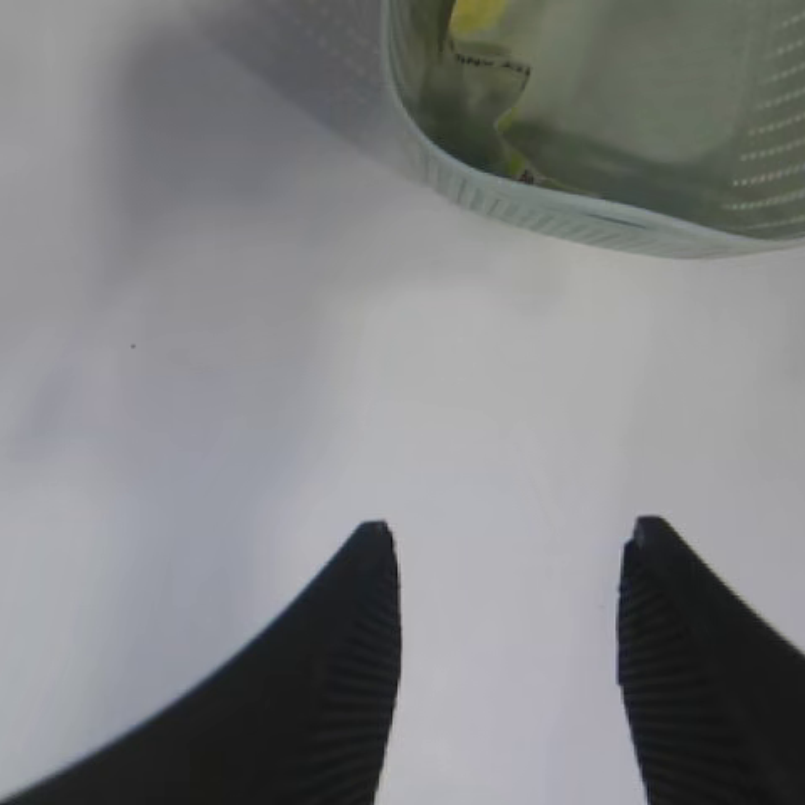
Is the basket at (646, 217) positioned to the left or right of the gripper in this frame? right
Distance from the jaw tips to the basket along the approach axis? 4.8 in
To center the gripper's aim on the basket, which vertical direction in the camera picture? up
